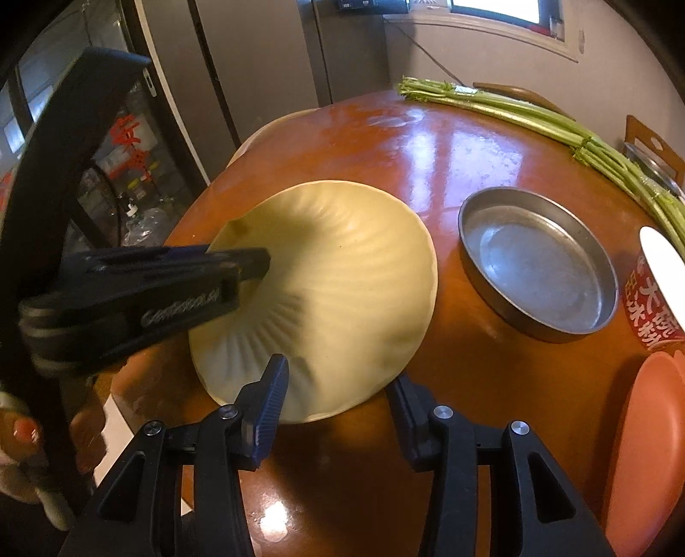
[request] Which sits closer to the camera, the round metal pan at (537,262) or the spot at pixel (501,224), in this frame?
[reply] round metal pan at (537,262)
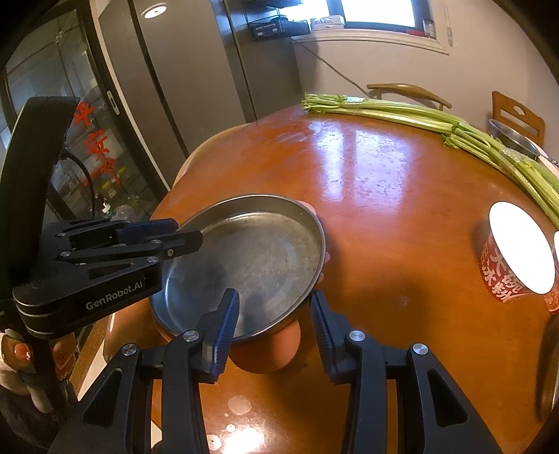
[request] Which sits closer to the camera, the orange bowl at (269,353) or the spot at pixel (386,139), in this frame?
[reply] orange bowl at (269,353)
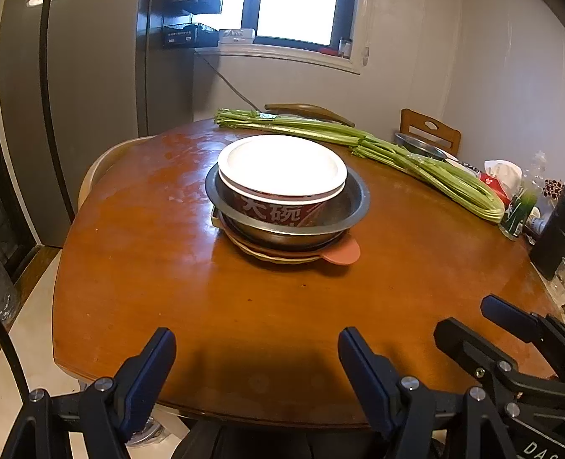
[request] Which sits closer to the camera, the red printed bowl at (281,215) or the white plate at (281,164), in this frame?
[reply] red printed bowl
